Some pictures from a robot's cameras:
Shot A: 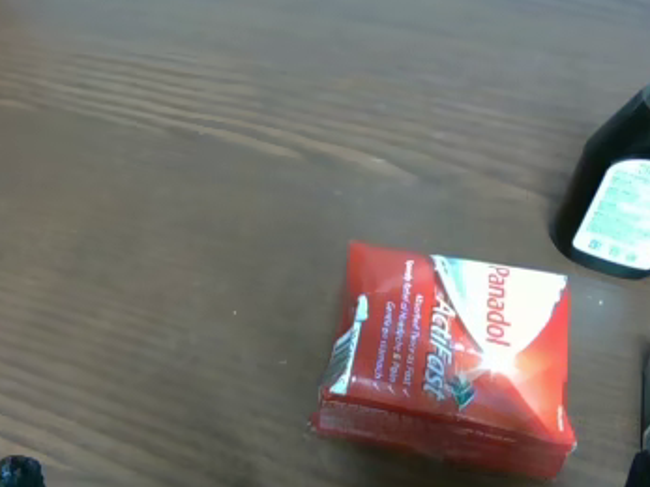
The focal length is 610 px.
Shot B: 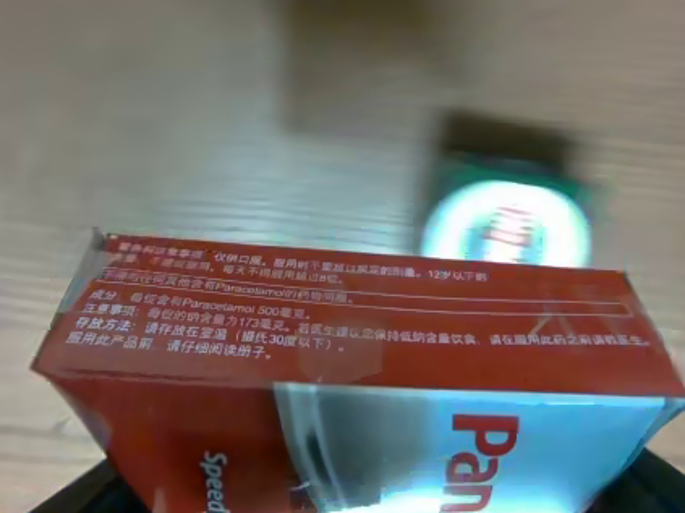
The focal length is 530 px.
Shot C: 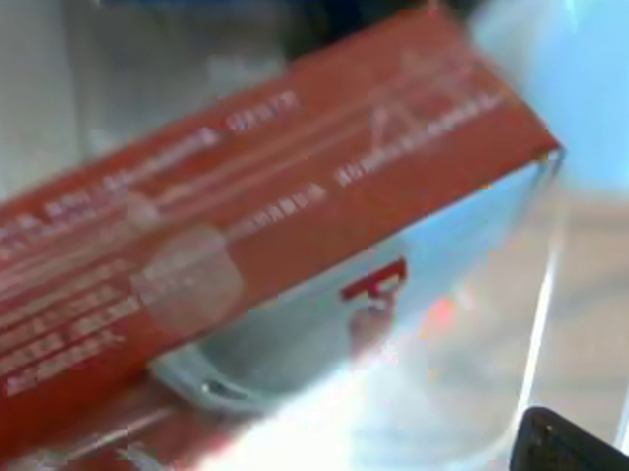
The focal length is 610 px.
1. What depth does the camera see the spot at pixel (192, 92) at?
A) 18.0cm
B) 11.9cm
A) 18.0cm
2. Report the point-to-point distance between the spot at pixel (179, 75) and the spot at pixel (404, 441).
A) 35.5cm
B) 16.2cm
B) 16.2cm
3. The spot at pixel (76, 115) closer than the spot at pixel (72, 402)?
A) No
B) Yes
A) No
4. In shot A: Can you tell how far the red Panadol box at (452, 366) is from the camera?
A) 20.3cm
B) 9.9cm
A) 20.3cm
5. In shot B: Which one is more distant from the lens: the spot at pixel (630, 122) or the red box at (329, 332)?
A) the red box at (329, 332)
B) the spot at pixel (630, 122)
B) the spot at pixel (630, 122)
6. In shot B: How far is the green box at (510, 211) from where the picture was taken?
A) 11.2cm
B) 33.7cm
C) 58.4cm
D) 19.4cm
D) 19.4cm
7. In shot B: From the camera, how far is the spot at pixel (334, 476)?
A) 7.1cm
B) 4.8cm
A) 7.1cm
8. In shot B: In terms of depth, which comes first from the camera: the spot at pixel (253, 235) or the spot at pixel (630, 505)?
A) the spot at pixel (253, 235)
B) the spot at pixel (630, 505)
B) the spot at pixel (630, 505)
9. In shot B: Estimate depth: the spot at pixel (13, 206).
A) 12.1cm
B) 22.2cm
B) 22.2cm
